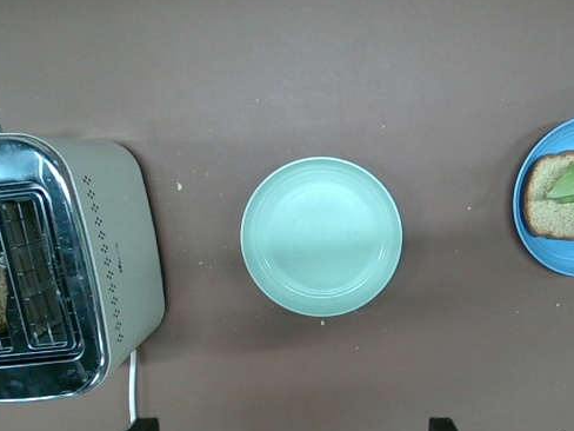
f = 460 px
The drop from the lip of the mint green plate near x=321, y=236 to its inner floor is 1.5 centimetres.
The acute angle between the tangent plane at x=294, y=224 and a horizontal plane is 2°.
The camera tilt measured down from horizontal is 81°.
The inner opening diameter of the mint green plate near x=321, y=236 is 18.5 centimetres.
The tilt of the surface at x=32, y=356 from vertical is 82°.
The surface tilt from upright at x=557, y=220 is 87°.
